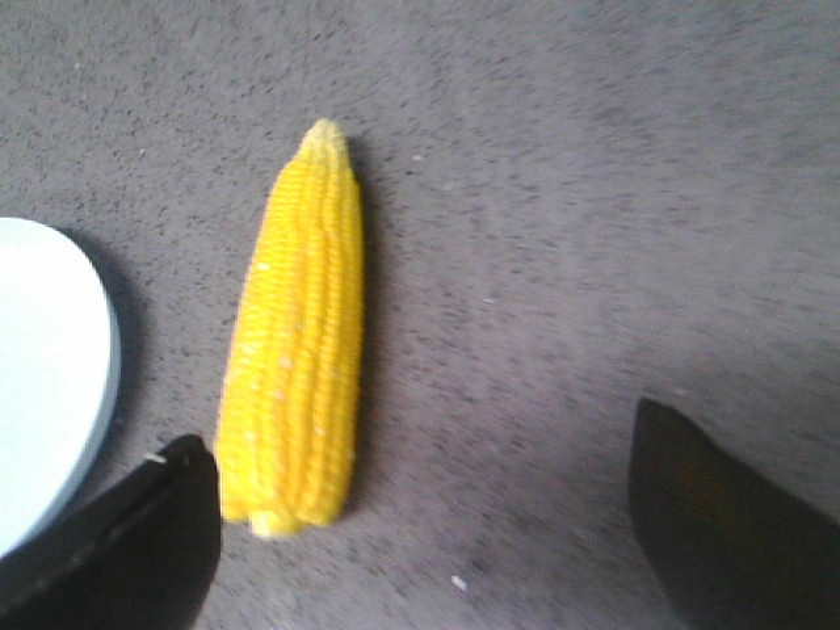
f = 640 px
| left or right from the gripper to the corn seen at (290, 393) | left |
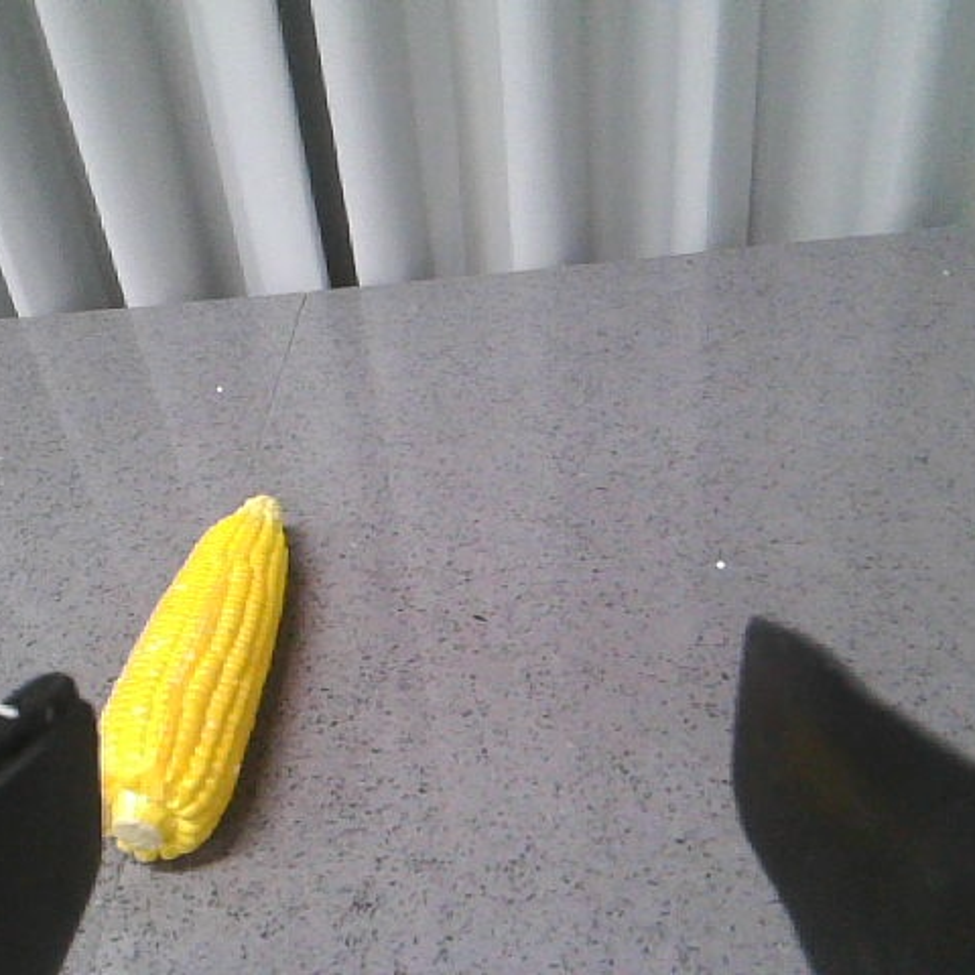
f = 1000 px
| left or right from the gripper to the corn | left |
